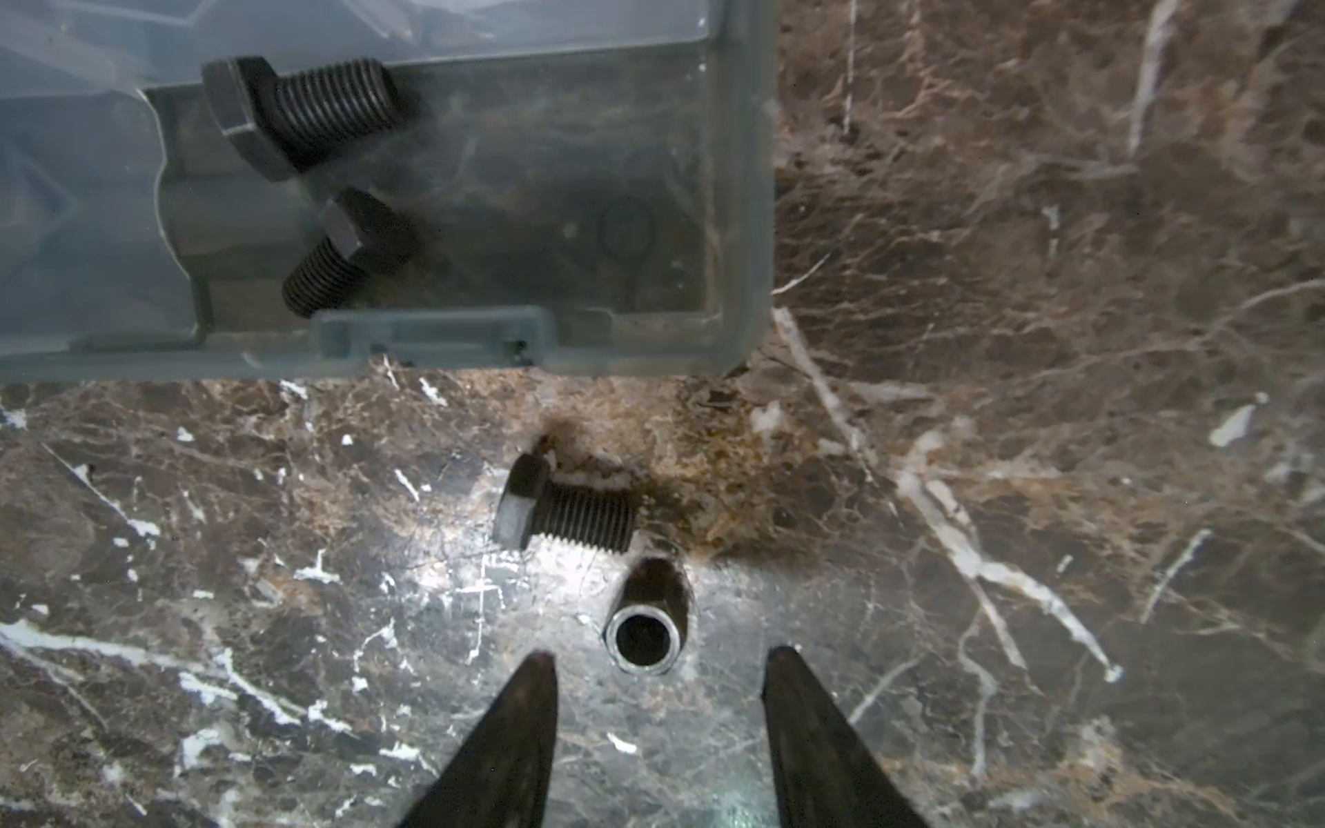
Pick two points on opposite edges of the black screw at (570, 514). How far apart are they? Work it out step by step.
Real size ≈ 3.4 cm
Opposite edges: (503, 491), (632, 536)
Apparent size = √((632 − 503)² + (536 − 491)²) = 137 px
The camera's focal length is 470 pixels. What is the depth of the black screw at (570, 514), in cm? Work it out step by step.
Depth = focal length × real size / apparent size = 470 × 3.4 / 137 = 11.7 cm
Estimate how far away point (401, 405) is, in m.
0.131
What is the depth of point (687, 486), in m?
0.129
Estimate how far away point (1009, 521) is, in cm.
12.3
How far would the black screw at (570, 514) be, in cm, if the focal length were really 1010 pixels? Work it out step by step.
Depth = focal length × real size / apparent size = 1010 × 3.4 / 137 = 25.1 cm
